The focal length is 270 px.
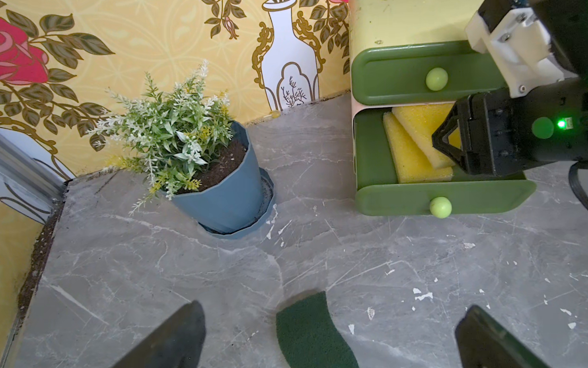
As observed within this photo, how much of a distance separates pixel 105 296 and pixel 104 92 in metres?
0.325

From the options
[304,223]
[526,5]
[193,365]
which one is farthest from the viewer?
[304,223]

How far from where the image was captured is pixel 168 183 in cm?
33.0

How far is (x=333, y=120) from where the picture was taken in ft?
1.865

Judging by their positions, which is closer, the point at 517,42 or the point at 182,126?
the point at 517,42

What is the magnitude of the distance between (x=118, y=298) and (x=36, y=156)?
0.338 metres

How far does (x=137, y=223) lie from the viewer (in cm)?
49.9

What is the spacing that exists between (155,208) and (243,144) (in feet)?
0.727

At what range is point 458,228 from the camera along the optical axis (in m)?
0.374

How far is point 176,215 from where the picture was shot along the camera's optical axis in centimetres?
49.4

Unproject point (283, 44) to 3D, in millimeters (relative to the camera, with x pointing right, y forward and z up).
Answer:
(-19, 541, 269)

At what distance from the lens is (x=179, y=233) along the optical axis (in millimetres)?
470

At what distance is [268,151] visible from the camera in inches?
21.47

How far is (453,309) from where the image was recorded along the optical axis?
318 millimetres

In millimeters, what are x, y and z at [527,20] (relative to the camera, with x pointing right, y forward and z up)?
(164, 162, 107)

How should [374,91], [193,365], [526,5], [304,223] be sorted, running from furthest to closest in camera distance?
[304,223], [374,91], [526,5], [193,365]

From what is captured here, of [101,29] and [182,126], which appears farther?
[101,29]

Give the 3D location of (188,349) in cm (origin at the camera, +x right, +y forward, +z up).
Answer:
(-3.4, 9.5, -5.0)

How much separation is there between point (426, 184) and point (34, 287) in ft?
2.025

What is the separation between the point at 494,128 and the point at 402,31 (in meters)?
0.151

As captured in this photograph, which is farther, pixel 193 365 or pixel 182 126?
pixel 182 126

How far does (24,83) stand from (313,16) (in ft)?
1.634

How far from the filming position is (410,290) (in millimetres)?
341
